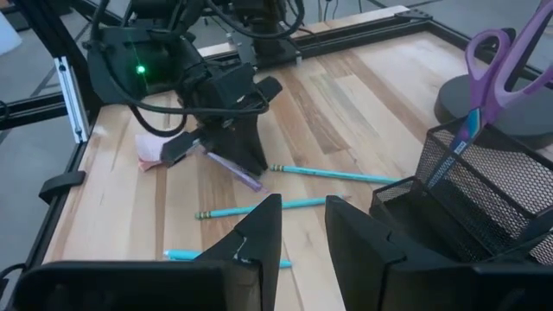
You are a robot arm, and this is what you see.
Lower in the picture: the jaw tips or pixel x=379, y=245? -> Pixel x=379, y=245
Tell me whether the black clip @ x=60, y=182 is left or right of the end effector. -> Left
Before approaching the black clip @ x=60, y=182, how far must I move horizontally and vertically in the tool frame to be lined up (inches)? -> Left: 12.7in, then down: 4.7in
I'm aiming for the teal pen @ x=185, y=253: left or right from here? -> Left
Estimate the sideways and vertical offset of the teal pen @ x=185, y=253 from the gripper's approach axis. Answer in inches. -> Left: 4.3in, then down: 5.8in
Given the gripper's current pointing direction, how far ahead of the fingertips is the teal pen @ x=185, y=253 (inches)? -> 5.8in
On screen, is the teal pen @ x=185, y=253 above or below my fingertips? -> Below
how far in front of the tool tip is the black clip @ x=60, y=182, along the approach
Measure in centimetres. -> 26.5cm
